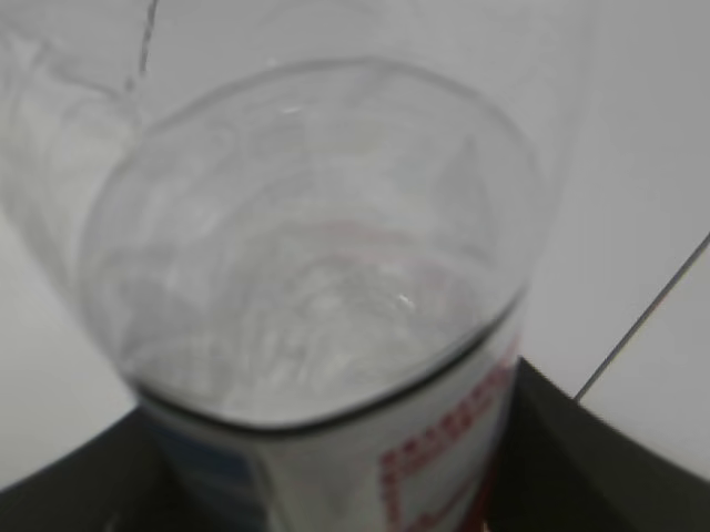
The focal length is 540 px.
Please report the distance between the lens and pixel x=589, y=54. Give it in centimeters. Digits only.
29.9
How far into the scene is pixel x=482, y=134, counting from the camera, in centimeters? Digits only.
31.4
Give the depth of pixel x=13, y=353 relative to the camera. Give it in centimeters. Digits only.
26.2
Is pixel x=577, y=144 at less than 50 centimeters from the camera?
Yes.
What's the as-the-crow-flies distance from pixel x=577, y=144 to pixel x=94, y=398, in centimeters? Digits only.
28.4
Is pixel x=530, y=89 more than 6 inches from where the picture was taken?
Yes.
